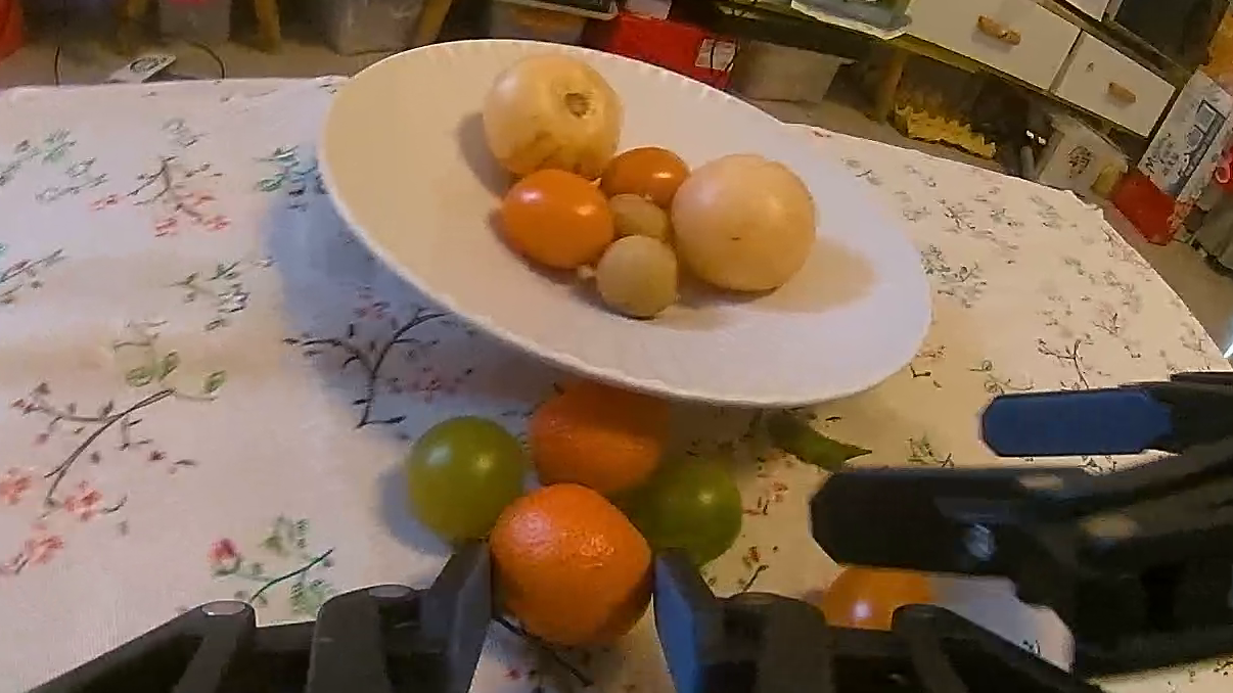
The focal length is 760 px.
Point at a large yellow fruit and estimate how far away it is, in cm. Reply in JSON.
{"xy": [744, 220], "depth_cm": 23.6}
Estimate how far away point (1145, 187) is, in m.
1.466
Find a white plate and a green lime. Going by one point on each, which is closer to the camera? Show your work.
White plate: pixel (409, 174), depth ≈ 23.4 cm
Green lime: pixel (466, 469), depth ≈ 17.1 cm
Depths: 17.1 < 23.4
Closer to the camera: green lime
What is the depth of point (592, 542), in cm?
15.0
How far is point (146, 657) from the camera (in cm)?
7.8
